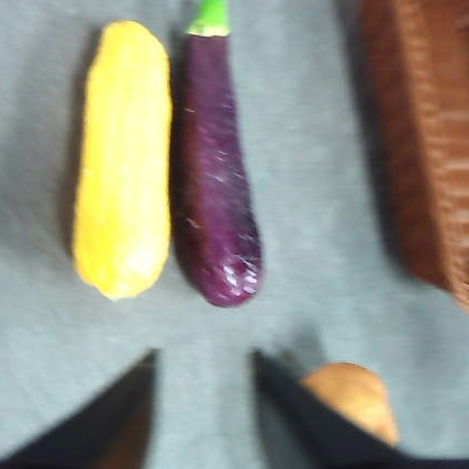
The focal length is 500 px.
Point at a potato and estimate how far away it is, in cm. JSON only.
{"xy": [353, 399], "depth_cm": 25.5}
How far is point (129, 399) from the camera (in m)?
0.10
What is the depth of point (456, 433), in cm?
38.7
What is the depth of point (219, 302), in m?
0.25
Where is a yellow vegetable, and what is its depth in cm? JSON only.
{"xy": [122, 159], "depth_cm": 21.3}
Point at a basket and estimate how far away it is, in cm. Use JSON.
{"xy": [460, 144], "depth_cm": 43.4}
